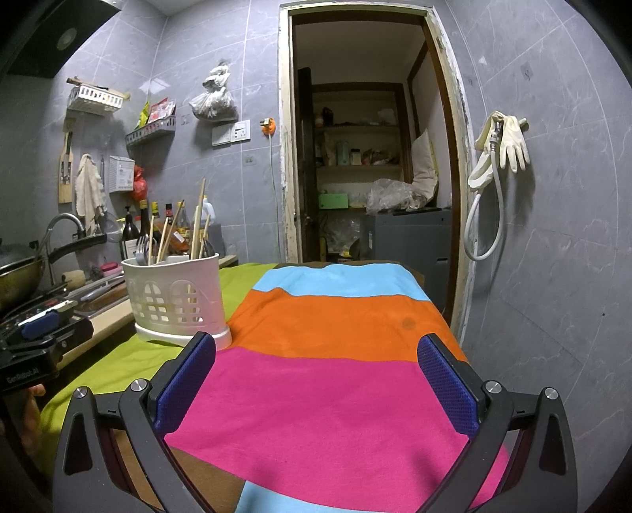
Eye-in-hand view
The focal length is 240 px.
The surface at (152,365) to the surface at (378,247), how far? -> Roughly 115.0 cm.
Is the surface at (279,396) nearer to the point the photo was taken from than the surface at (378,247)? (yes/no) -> Yes
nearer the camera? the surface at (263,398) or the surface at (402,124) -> It looks like the surface at (263,398) is nearer.
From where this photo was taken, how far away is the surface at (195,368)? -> That's 8.6 cm.
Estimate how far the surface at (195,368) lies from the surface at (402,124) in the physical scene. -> Looks like 229.3 cm.
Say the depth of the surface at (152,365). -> 24.6 cm, roughly.
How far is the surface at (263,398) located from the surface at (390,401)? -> I'd say 12.4 cm.
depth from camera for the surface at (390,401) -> The surface at (390,401) sits about 19.2 cm away.
